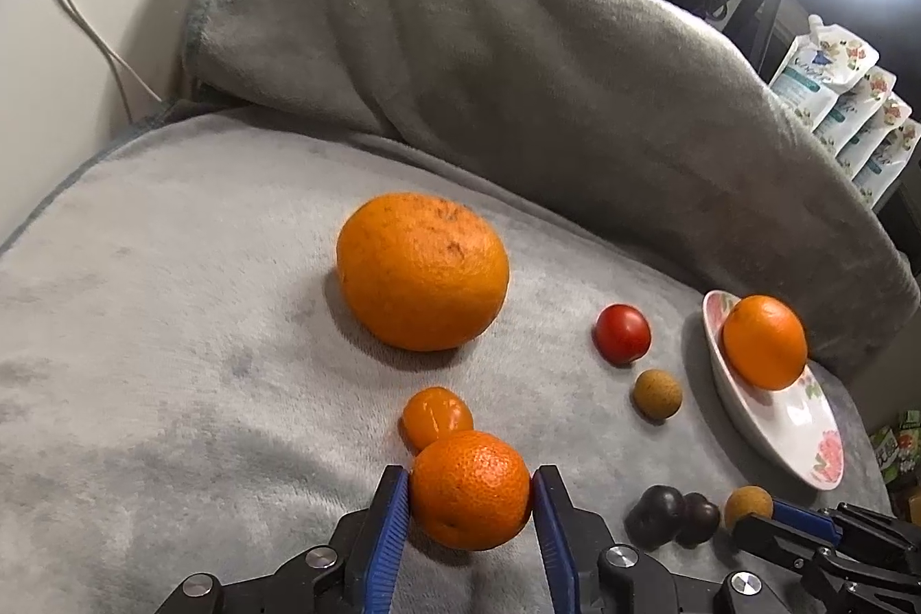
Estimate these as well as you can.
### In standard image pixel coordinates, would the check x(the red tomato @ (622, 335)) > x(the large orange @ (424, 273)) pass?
yes

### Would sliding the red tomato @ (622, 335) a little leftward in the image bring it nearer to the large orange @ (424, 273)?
yes

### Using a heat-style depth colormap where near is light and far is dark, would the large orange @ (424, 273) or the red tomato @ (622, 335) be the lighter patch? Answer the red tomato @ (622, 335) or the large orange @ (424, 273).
the large orange

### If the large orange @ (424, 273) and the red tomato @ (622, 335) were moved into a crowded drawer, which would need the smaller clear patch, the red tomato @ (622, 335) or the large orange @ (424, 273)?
the red tomato

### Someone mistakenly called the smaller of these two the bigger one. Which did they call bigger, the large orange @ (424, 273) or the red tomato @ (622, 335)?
the red tomato

